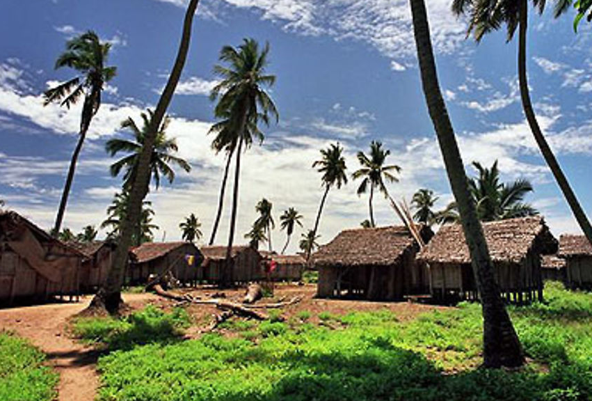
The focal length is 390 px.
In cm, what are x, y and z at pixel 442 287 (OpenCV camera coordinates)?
(780, 460, 2015)

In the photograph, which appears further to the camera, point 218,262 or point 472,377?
point 218,262

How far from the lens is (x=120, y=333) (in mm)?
11178

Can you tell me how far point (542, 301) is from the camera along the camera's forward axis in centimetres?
1847

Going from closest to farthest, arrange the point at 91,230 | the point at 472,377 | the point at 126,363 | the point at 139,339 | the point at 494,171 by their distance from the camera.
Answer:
the point at 472,377 → the point at 126,363 → the point at 139,339 → the point at 494,171 → the point at 91,230

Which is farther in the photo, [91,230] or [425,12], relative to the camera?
[91,230]

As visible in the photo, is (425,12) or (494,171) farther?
(494,171)

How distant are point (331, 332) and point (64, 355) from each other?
7299 mm

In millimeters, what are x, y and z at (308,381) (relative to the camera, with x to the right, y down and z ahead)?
(216, 3054, 6436)

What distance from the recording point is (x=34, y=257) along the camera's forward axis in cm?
1717

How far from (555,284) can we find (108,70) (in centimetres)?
3365

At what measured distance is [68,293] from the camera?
1939 centimetres

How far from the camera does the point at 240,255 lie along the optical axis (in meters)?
37.4

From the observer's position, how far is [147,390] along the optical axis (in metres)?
6.66

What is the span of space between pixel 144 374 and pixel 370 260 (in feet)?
51.9

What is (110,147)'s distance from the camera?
29531 mm

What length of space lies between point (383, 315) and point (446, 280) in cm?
659

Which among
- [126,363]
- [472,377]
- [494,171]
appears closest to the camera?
[472,377]

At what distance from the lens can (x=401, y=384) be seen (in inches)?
257

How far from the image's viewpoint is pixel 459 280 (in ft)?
64.4

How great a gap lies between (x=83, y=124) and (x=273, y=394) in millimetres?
22560

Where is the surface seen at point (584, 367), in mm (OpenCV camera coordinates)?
(5407, 3120, 7017)

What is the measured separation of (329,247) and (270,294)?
16.8 feet
